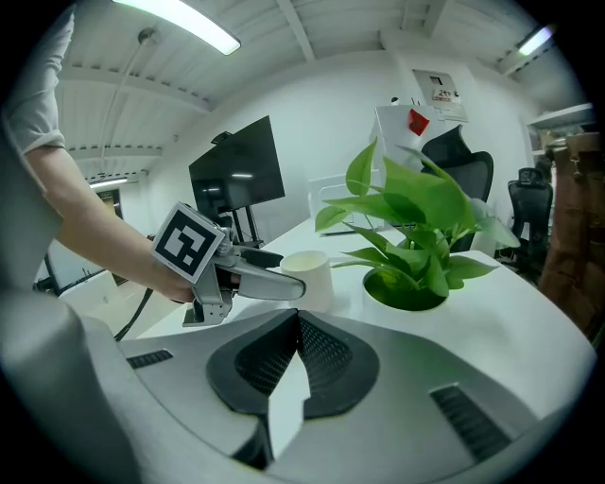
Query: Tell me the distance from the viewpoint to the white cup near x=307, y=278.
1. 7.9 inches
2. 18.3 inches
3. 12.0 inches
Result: 1
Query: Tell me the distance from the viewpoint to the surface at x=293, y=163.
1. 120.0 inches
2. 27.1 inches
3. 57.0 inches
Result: 3
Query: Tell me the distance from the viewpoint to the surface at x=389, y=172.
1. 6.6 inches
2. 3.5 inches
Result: 2
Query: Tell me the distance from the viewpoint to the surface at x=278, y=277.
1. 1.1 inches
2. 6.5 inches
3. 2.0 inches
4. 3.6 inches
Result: 2
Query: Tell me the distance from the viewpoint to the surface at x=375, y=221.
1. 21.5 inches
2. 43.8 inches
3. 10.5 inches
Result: 1
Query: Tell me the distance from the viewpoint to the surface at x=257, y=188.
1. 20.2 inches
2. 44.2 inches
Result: 2
